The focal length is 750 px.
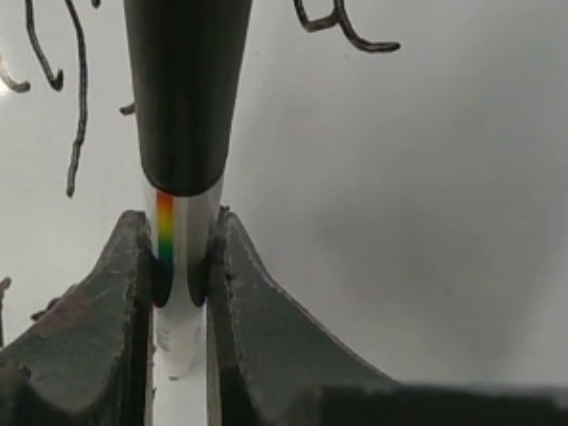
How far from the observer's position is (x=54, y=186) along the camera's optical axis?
191mm

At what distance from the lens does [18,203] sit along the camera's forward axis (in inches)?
7.74

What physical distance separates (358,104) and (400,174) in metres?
0.02

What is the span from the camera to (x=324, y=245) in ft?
0.59

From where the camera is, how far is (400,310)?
18.4cm

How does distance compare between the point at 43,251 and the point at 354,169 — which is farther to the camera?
the point at 43,251

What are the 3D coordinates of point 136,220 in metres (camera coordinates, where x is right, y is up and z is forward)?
(-0.027, -0.001, 0.135)

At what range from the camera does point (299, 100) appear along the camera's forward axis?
16.6 cm

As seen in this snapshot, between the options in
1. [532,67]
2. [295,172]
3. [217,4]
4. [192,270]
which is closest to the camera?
[217,4]

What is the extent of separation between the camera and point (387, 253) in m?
0.18

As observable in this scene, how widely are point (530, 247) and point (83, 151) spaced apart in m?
0.11

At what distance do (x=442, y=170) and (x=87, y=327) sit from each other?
0.323 feet

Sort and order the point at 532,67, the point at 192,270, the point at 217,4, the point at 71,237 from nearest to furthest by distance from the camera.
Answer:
1. the point at 217,4
2. the point at 192,270
3. the point at 532,67
4. the point at 71,237

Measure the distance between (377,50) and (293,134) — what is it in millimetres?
27

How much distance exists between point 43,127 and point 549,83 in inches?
4.65

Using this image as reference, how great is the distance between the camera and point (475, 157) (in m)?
0.16

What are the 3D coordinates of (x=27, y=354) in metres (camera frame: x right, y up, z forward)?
(-0.028, -0.015, 0.082)

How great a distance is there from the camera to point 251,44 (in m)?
0.16

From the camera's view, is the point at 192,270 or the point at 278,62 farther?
the point at 278,62

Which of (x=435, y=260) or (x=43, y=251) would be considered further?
(x=43, y=251)

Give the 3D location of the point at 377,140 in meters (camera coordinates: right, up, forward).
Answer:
(0.020, 0.016, 0.166)

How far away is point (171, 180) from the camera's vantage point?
0.301 feet

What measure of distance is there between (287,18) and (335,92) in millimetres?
19
